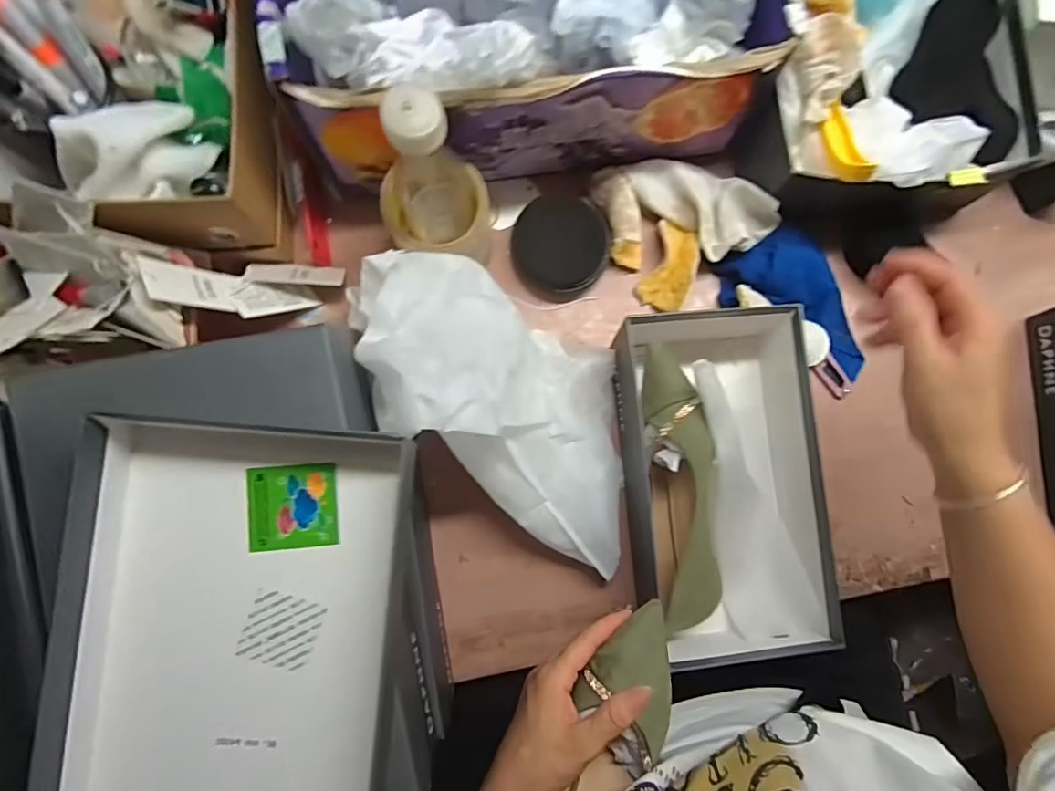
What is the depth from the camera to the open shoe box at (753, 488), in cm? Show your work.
Edge pixels: (705, 310), (751, 662)
Physical size across the line of sight ≈ 32.7 cm
Apparent size = sqrt((751 - 705)^2 + (662 - 310)^2) = 355 px
Focal length ≈ 550 px
Depth = focal length * physical size / apparent size = 550 * 32.7 / 355 = 50.7 cm
